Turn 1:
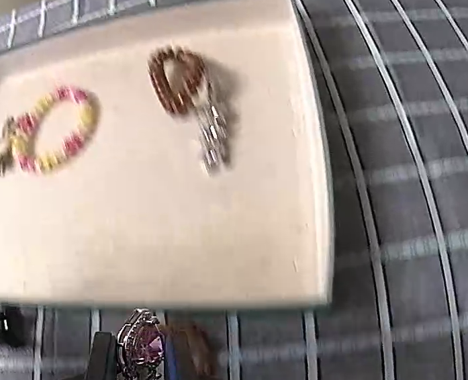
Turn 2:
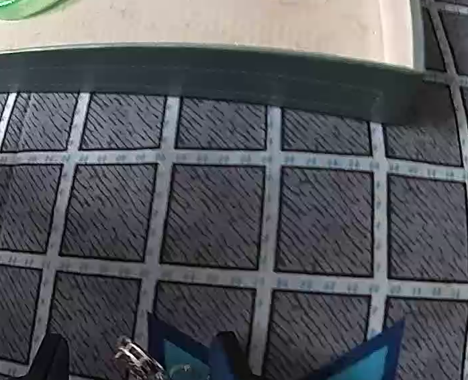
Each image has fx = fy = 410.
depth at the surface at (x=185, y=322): 13cm
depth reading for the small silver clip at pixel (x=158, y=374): 13cm
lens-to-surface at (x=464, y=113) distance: 15cm
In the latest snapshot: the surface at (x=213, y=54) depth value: 13cm
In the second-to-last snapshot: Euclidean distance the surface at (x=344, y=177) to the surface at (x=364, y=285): 6cm
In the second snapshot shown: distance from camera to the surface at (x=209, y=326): 13cm
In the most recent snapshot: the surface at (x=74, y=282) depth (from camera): 14cm
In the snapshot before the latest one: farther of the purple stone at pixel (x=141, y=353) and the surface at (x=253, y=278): the surface at (x=253, y=278)
